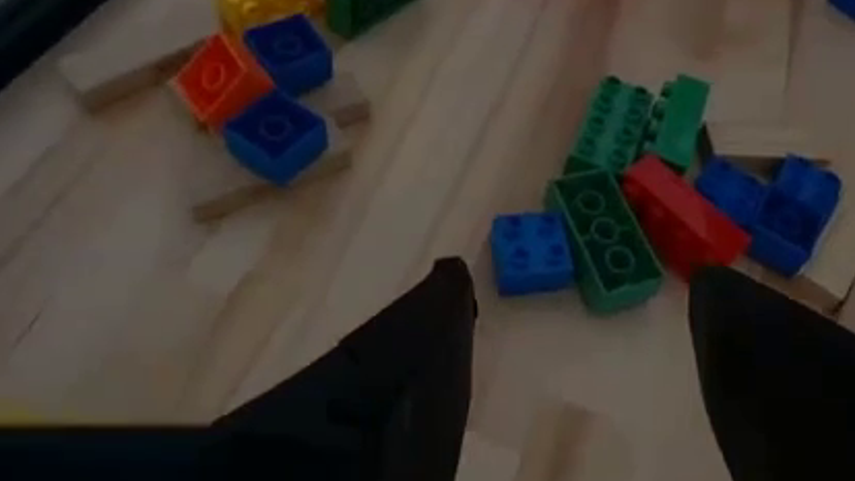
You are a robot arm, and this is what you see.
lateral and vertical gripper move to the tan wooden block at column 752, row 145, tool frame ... Right by 4.4 inches / down by 2.0 inches.
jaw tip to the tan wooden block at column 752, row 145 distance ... 11.2 inches.
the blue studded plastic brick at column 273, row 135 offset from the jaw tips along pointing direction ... 7.6 inches.
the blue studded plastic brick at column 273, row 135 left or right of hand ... Left.
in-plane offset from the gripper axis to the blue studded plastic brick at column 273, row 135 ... Left by 4.9 inches / down by 1.1 inches.
